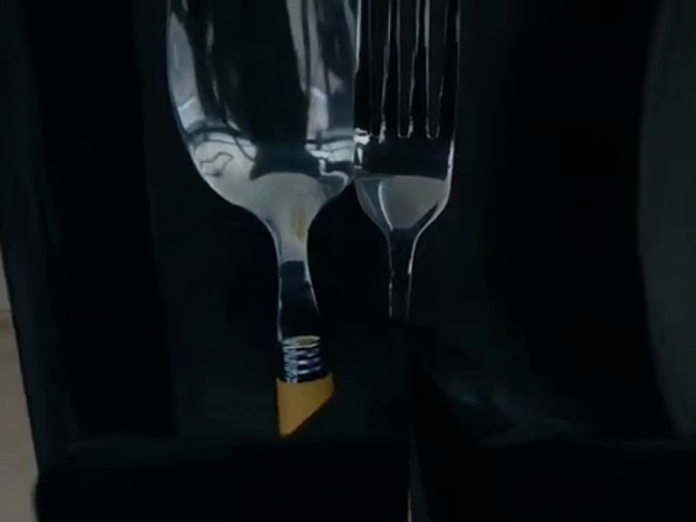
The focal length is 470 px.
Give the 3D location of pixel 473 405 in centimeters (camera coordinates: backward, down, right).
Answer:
(-6.5, 2.0, 1.8)

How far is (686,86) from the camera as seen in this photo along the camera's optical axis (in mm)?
115

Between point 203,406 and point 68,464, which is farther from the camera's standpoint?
point 203,406

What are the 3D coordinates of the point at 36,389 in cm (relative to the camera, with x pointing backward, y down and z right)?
(-10.1, 2.7, -6.6)

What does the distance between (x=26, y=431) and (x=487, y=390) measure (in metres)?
0.12

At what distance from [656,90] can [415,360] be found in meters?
0.09

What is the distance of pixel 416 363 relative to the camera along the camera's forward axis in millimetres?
82

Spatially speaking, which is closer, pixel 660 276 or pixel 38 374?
pixel 38 374

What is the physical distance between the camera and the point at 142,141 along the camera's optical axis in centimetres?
10.6

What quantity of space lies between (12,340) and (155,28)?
80 millimetres

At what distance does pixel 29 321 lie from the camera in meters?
0.10

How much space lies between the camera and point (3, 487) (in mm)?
121

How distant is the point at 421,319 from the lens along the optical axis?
12.2 centimetres

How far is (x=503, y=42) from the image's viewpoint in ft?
0.35

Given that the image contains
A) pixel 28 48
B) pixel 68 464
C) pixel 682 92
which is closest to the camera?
pixel 68 464

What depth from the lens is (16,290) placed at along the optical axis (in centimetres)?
9.8

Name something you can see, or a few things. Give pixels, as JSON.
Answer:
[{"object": "spoon", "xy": [251, 131]}]

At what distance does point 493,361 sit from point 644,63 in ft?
0.27
